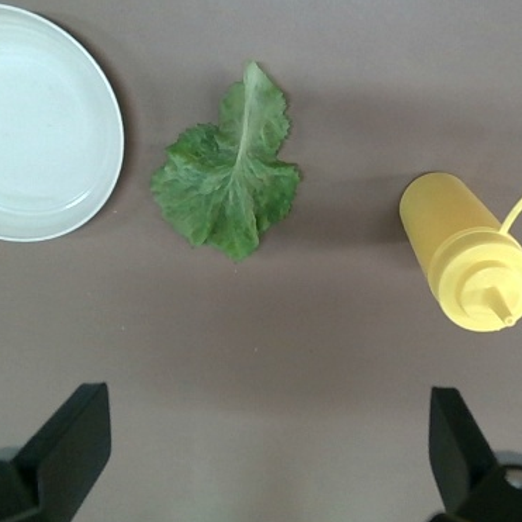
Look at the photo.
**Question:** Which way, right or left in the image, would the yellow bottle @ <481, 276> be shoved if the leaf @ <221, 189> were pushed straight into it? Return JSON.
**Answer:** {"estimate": "right"}

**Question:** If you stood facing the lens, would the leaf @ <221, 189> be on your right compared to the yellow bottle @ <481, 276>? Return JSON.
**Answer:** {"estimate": "yes"}

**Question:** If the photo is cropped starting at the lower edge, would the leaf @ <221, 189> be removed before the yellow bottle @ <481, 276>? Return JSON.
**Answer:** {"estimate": "no"}

